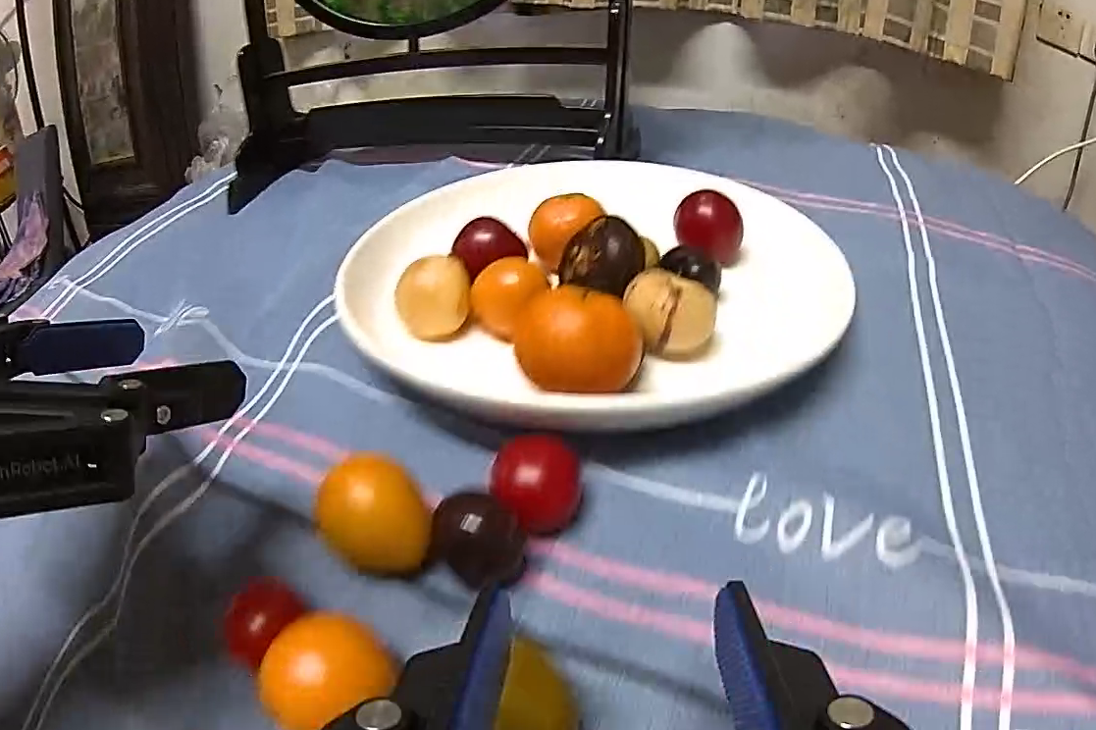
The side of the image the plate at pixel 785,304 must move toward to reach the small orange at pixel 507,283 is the left.
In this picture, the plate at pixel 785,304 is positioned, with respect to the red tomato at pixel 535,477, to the right.
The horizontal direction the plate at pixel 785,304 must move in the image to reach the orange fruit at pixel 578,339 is left.
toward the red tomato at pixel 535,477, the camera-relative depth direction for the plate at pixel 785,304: closer
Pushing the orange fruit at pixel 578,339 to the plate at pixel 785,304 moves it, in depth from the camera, farther
